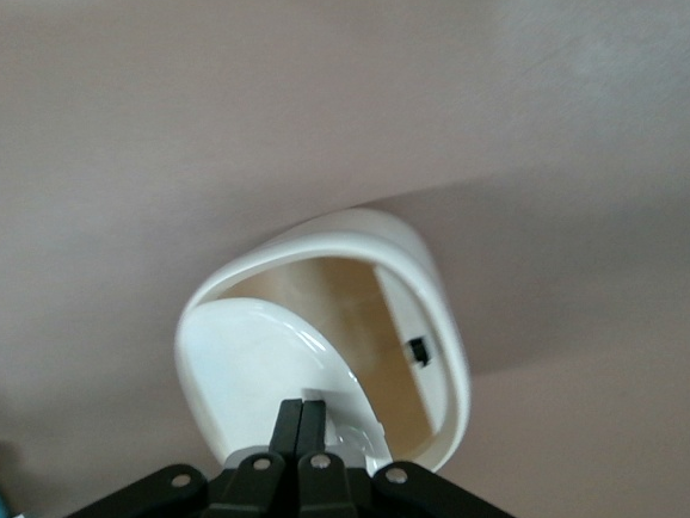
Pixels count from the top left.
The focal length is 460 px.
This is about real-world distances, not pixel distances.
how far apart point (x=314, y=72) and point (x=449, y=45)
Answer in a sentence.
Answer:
The real-world distance between point (x=314, y=72) and point (x=449, y=45) is approximately 4 in.
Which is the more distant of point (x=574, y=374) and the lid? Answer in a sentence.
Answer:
Of the pair point (x=574, y=374) and the lid, the one farther out is point (x=574, y=374).
